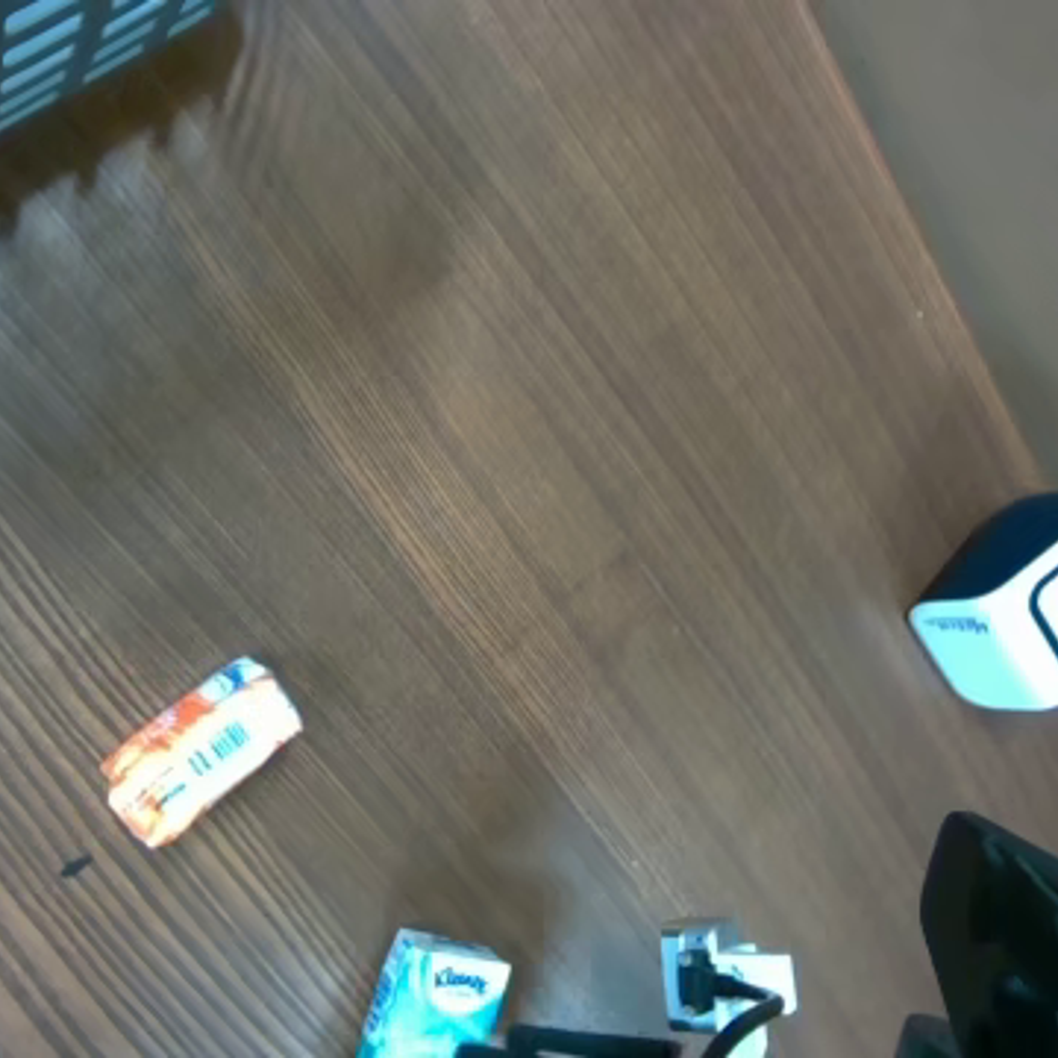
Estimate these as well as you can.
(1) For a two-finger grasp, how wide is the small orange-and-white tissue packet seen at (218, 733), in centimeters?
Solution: 3.7 cm wide.
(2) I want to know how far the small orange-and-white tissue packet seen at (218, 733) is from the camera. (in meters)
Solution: Roughly 0.355 m.
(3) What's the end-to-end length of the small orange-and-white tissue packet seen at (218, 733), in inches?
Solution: Looks like 2.8 in.
